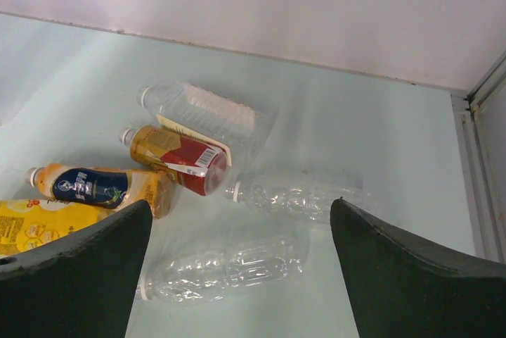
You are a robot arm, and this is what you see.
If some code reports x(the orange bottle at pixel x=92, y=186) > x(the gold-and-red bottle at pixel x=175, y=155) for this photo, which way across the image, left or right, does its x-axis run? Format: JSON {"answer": "left"}
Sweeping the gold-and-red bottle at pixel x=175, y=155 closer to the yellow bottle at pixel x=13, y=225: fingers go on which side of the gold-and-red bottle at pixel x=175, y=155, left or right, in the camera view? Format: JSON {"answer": "right"}
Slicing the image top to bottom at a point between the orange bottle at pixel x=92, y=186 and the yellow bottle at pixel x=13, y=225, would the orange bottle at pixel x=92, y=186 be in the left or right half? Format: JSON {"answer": "right"}
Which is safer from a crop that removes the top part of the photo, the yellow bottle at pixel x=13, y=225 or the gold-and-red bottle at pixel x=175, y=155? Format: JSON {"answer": "the yellow bottle"}
